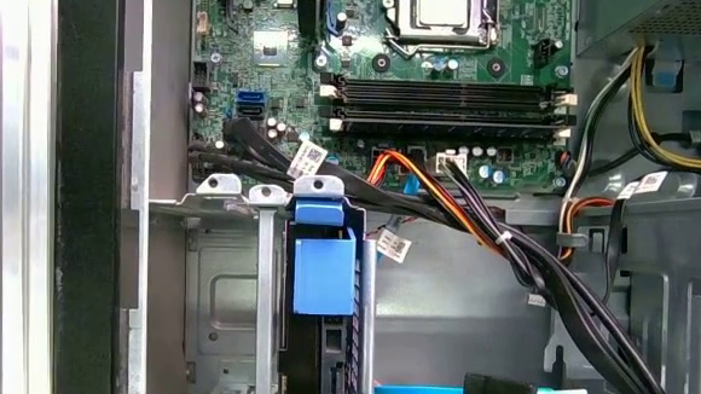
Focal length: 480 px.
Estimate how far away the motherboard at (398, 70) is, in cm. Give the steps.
Real size ≈ 24.3 cm
Edge pixels: (192, 70), (569, 70)
Size in pixels = 569 - 192 = 377 px
Distance from the camera = focal length * real size / size in pixels = 480 * 24.3 / 377 = 30.9 cm
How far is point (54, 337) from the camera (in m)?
0.15
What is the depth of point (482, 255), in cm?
32.9
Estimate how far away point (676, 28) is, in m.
0.28
